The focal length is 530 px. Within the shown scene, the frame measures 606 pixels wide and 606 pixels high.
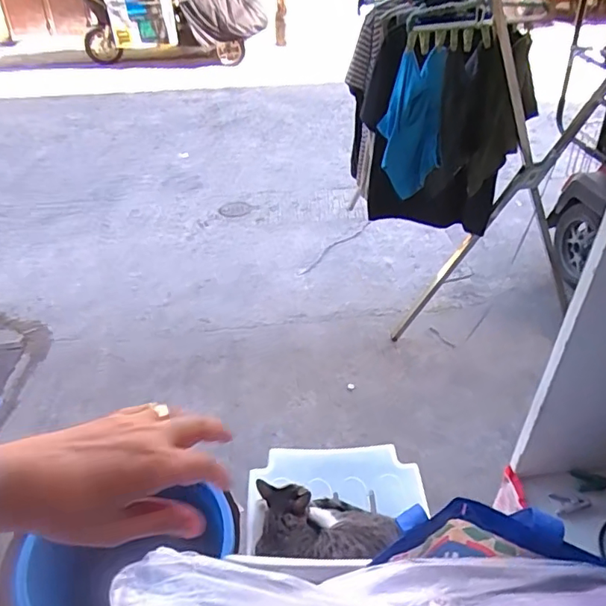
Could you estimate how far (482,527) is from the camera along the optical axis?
0.54 meters

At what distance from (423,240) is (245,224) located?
3.190 ft

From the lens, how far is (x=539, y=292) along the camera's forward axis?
2127 millimetres

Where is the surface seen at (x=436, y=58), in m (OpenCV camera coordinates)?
(0.362, -0.665, 1.430)

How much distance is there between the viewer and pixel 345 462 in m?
1.16

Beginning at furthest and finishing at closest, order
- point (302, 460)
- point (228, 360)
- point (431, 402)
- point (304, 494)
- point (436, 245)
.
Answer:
point (436, 245), point (228, 360), point (431, 402), point (302, 460), point (304, 494)

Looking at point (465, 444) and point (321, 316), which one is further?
point (321, 316)

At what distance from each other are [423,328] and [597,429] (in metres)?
1.43

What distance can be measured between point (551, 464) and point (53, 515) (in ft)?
2.31

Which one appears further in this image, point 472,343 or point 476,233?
point 472,343

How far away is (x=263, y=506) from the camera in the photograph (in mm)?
1060

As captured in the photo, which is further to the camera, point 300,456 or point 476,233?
point 476,233

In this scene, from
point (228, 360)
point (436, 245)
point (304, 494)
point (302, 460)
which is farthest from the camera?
point (436, 245)

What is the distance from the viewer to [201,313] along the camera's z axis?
2230mm

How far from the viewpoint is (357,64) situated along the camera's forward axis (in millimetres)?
1870

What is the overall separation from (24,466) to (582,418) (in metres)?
0.70

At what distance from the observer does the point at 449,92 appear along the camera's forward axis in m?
1.48

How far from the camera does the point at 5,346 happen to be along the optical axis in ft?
6.70

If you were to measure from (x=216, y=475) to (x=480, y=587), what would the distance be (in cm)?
22.9

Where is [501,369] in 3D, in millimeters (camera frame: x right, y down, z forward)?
(710, 239, 1883)

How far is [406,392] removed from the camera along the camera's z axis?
186.3 centimetres

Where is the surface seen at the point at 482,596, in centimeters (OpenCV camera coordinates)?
(13.9, 22.7, 40.6)

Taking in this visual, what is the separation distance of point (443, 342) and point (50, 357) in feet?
4.96
